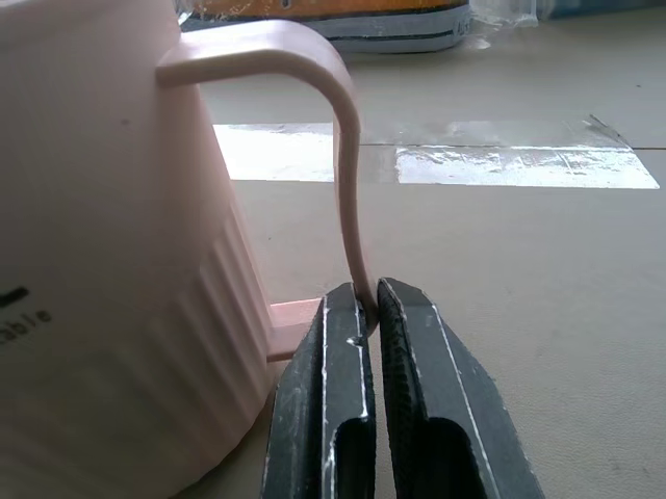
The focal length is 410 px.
Tell me the distance from the viewpoint to the point at (605,308).
A) 46 centimetres
B) 13 centimetres
C) 85 centimetres
D) 24 centimetres
B) 13 centimetres
Estimate the camera's range to the point at (279,49).
A) 6 centimetres
B) 20 centimetres
C) 9 centimetres
D) 14 centimetres
A) 6 centimetres
how far away is the point at (555,145) from the camera in this shot
A) 11 centimetres
B) 39 centimetres
C) 20 centimetres
C) 20 centimetres
I wonder if the point at (416,125) is further away from the camera than the point at (308,72).
A) No
B) Yes
B) Yes
Would you say the point at (261,347) lies more than 5 centimetres from where the camera is?
A) Yes
B) No
A) Yes
